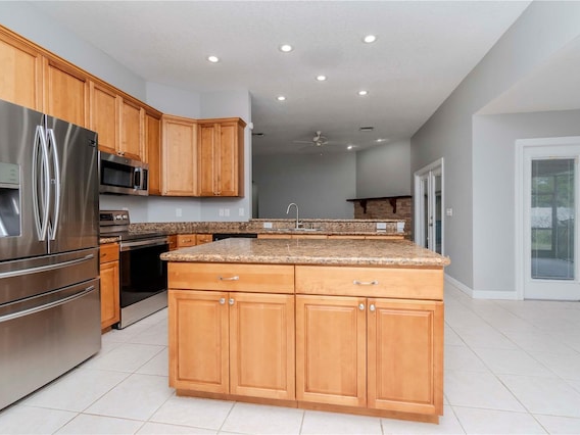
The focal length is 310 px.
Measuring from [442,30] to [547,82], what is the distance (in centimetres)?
108

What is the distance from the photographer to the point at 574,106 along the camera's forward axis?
3.67m

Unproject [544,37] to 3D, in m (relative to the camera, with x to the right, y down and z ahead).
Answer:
(2.01, -1.42, 2.49)

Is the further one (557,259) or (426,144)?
(426,144)

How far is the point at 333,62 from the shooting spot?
362cm

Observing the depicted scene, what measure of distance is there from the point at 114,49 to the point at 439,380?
160 inches

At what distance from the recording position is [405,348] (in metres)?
1.53

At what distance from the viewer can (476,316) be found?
3.28 metres

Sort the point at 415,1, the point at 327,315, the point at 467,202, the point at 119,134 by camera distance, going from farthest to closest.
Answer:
1. the point at 467,202
2. the point at 119,134
3. the point at 415,1
4. the point at 327,315

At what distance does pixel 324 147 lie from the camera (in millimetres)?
8241

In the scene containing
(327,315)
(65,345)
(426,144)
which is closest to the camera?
(327,315)

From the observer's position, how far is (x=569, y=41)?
7.37 feet

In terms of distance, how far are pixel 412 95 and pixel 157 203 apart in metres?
3.94

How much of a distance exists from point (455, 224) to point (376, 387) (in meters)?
3.59

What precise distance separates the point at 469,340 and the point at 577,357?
2.27 feet

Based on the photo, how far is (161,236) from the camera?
344 centimetres

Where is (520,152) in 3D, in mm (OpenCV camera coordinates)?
(2817, -793, 3871)

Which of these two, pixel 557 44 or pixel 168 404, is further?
pixel 557 44

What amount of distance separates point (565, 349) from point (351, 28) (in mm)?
3249

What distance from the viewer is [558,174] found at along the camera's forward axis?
3.90 metres

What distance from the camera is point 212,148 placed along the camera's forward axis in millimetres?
4294

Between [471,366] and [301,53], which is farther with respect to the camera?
[301,53]

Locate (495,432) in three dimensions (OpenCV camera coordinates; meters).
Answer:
(1.00, 1.05, 1.54)
